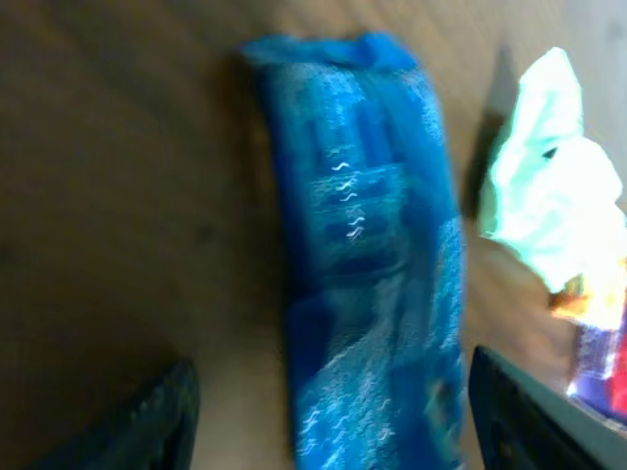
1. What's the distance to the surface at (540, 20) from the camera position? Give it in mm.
227 millimetres.
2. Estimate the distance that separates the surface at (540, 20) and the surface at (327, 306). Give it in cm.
21.8 centimetres.
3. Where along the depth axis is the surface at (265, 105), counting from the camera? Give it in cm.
10.1 centimetres.
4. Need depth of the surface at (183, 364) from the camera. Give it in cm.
9.2 centimetres.
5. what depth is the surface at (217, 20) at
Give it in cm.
9.8 centimetres.
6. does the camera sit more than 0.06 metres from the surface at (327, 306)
Yep.
